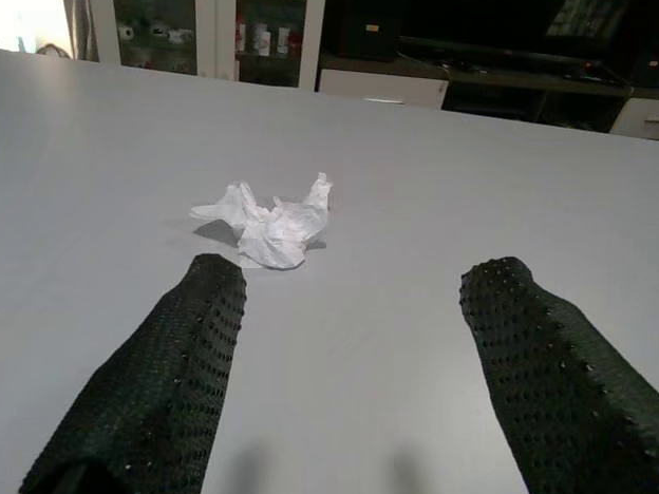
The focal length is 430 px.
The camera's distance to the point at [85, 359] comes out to twenty-one centimetres.
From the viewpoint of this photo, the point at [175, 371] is six centimetres away.
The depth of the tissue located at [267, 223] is twenty-nine centimetres.
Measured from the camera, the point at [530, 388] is eight centimetres away.
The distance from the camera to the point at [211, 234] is thirty-one centimetres.
